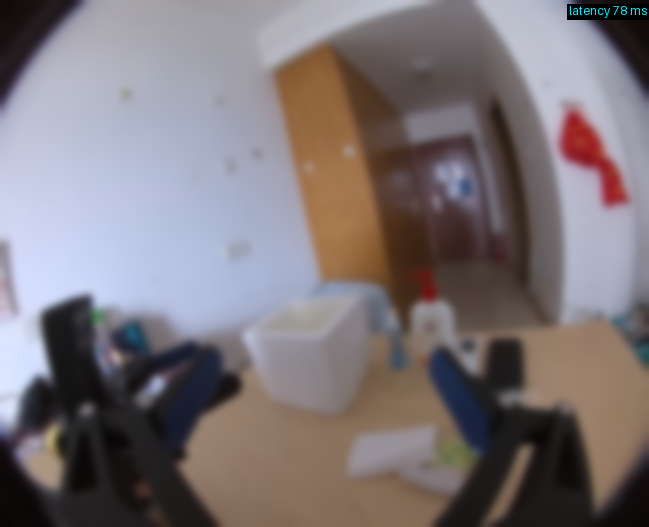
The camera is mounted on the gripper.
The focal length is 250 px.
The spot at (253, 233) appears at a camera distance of 149 centimetres.
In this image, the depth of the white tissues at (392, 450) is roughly 25 centimetres.
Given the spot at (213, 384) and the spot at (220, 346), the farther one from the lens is the spot at (220, 346).
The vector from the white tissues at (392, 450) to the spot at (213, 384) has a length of 27 centimetres.
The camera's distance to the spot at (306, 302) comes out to 54 centimetres.
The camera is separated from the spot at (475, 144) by 295 centimetres.
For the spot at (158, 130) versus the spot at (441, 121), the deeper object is the spot at (441, 121).
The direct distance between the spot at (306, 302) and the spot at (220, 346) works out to 92 centimetres.
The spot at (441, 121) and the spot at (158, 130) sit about 391 centimetres from each other.
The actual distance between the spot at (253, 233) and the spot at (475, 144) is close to 362 centimetres.
